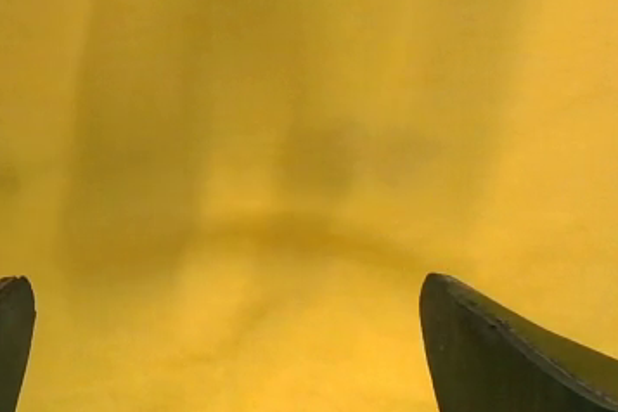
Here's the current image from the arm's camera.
Q1. What is the remaining forward travel for the fingers to reach the yellow cloth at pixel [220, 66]? Measure in cm.
A1. 5.1 centimetres.

